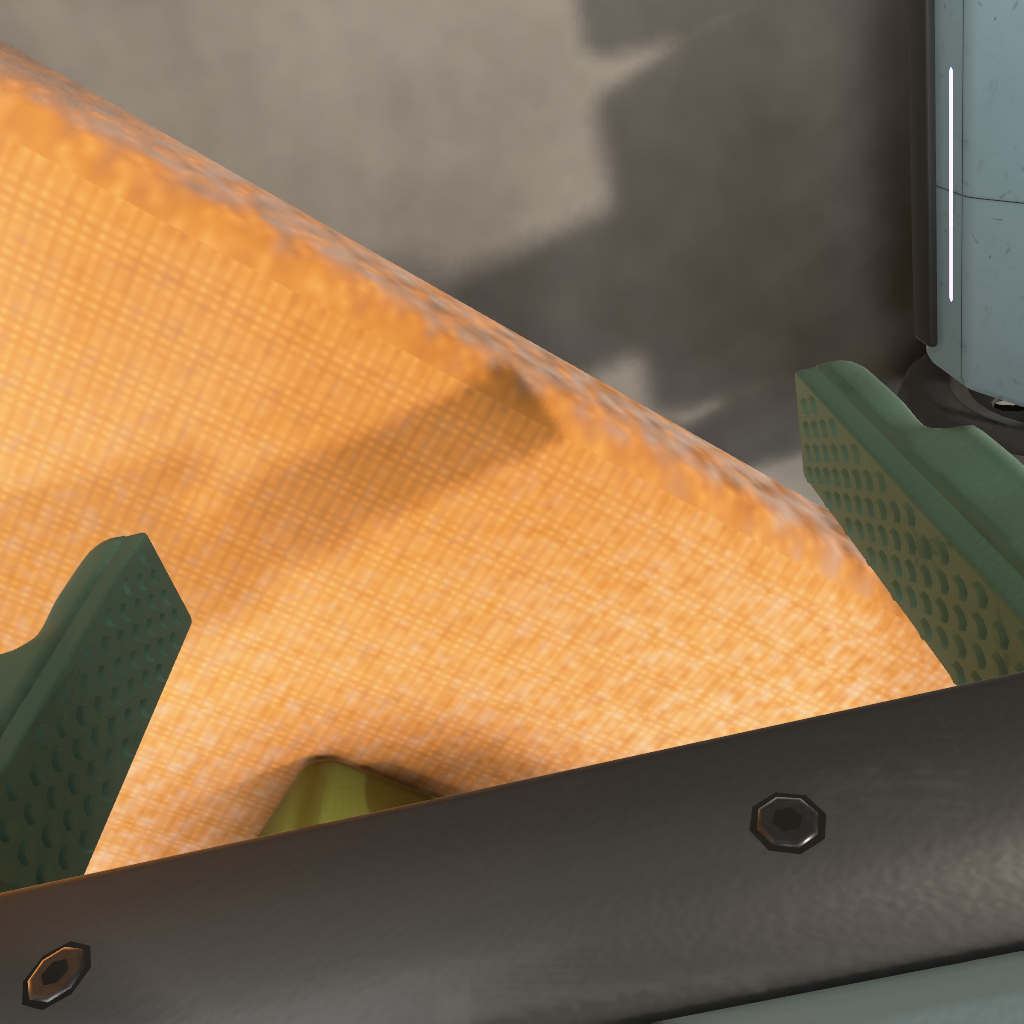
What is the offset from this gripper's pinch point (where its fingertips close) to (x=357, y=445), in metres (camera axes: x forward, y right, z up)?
(0.051, -0.029, 0.014)

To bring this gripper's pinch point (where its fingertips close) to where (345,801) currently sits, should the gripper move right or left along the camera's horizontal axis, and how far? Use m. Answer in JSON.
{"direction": "left", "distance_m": 0.038}

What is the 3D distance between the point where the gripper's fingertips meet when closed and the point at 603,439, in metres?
0.07

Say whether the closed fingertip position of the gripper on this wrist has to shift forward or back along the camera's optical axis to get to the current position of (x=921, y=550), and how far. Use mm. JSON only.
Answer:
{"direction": "back", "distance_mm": 48}

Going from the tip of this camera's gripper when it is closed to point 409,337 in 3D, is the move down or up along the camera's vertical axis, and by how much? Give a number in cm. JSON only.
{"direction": "up", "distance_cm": 3.7}

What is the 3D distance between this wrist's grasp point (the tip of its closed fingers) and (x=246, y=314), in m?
0.07

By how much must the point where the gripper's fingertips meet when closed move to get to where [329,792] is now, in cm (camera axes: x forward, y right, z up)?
(8.4, -4.2, -7.6)

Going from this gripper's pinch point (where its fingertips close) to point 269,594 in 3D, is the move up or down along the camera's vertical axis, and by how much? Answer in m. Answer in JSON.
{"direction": "down", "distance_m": 0.022}

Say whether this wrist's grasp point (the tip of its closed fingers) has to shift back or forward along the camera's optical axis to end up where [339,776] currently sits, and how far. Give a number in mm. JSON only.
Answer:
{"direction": "forward", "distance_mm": 90}

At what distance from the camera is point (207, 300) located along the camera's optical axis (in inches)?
7.31

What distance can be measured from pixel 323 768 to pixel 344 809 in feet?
0.05

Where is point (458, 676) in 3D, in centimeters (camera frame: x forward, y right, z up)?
(23.8, -1.4, -4.4)

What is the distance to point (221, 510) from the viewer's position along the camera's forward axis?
0.689 feet

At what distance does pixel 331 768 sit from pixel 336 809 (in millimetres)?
14

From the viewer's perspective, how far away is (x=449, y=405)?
0.20 meters

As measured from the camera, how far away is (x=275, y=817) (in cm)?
24.9

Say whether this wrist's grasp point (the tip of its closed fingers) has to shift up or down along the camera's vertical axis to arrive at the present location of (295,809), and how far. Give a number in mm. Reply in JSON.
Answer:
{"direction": "down", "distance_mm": 80}

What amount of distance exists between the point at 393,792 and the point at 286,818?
0.03 m

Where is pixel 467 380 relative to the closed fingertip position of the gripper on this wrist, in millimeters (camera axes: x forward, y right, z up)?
(48, -4, 28)

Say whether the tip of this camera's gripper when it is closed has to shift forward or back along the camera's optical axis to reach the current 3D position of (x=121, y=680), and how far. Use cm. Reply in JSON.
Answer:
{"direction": "back", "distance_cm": 1.9}
